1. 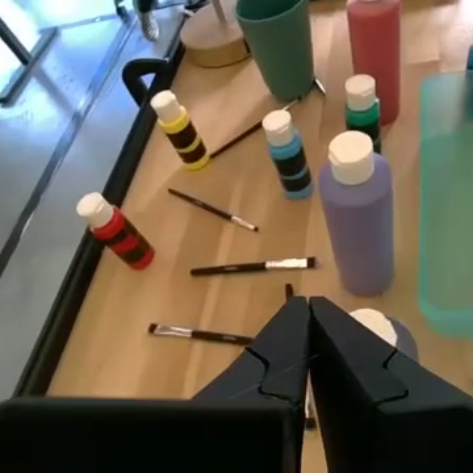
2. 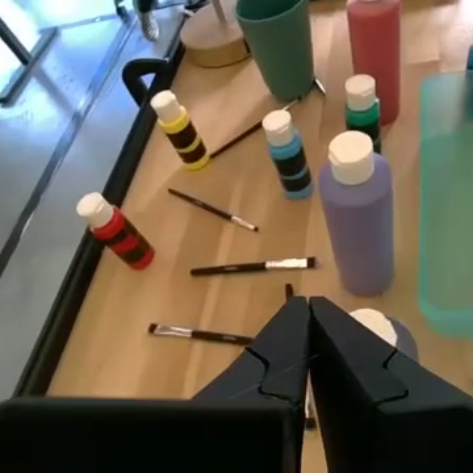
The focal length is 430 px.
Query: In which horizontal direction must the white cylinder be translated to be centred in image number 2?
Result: left
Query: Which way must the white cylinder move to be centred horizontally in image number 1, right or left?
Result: left
